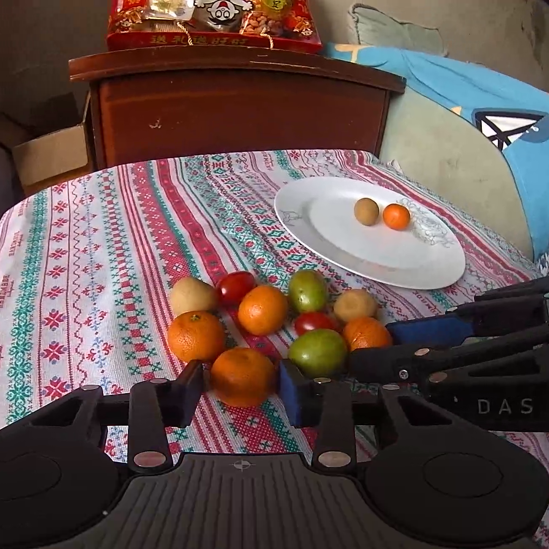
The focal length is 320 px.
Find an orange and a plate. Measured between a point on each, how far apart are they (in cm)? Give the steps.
Orange: pixel (243, 374), depth ≈ 14.7 cm
Plate: pixel (424, 256), depth ≈ 26.9 cm
Gap across the image ≈ 19.0 cm
Depth gap = 26.9 − 14.7 = 12.2 cm
Total distance = √(gap across the image² + depth gap²) = √(19.0² + 12.2²) = 22.6 cm
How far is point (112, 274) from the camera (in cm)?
22.8
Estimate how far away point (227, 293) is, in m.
0.205
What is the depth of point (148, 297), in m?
0.212
